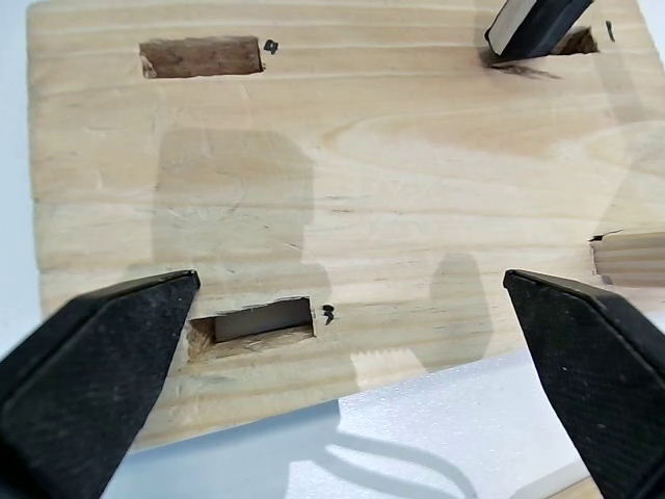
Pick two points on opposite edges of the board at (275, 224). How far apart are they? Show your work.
Actual span ≈ 22.5 cm
Endpoints: (35, 224), (645, 224)
Span in the image = 645 - 35 = 610 px
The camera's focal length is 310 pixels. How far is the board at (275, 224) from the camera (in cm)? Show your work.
Depth = focal length * actual span / span in the image = 310 * 22.5 / 610 = 11.4 cm
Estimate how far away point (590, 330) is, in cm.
6.7
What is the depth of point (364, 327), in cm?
10.7
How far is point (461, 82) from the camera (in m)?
0.128
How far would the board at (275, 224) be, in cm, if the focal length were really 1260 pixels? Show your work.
Depth = focal length * actual span / span in the image = 1260 * 22.5 / 610 = 46.5 cm
